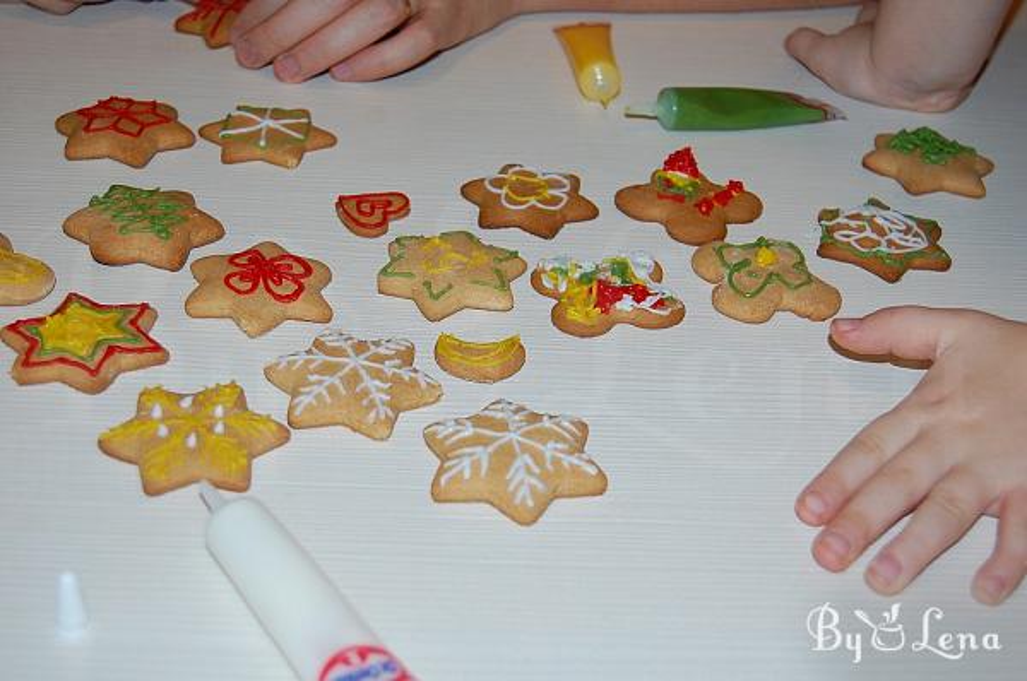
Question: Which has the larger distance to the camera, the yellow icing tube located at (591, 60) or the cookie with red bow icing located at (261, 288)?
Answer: yellow icing tube

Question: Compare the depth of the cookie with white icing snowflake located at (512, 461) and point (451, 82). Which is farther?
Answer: point (451, 82)

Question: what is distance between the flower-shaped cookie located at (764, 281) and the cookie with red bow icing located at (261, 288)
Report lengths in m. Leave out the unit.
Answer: 0.228

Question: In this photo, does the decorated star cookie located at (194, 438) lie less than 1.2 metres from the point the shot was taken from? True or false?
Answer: True

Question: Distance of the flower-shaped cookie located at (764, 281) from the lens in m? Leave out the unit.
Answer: 0.926

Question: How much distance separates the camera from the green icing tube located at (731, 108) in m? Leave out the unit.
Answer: 1.047

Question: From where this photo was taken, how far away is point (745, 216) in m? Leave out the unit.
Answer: 0.978

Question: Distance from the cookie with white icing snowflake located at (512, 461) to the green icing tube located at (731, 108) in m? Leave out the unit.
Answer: 0.304

